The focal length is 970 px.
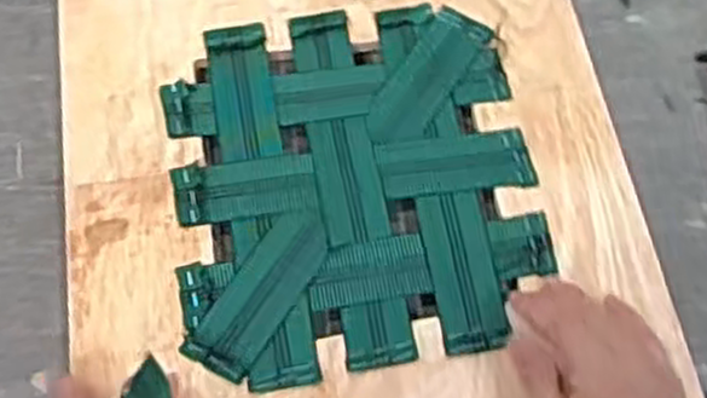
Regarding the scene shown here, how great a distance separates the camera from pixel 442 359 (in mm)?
637

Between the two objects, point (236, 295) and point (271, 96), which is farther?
point (271, 96)

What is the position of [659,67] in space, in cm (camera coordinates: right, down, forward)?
(24.3, -10.5, 76.5)

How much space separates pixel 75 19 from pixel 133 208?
173 millimetres

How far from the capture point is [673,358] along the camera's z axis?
0.63 m

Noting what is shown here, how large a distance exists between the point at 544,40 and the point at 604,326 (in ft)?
0.82

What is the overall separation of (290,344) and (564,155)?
0.800ft

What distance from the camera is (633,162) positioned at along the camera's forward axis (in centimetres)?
73.2

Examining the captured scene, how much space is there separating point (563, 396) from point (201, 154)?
30.7 centimetres

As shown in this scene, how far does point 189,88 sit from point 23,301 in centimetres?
19.5

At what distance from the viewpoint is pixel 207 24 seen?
753mm

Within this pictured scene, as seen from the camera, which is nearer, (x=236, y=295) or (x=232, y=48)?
(x=236, y=295)

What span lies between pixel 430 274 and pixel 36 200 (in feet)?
0.94

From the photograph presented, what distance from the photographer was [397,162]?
70.1 centimetres

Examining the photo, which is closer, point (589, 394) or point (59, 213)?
point (589, 394)

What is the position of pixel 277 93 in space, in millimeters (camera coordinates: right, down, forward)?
(-58, -80, 732)

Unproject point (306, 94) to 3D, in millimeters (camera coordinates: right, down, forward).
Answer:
(-36, -79, 731)

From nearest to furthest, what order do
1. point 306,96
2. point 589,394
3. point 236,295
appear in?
point 589,394 < point 236,295 < point 306,96

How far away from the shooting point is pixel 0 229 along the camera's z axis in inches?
27.11

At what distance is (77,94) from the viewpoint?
0.72 metres

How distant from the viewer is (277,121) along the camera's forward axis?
0.72 m

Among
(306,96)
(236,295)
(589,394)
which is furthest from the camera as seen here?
(306,96)

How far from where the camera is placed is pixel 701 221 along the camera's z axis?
70.5 cm
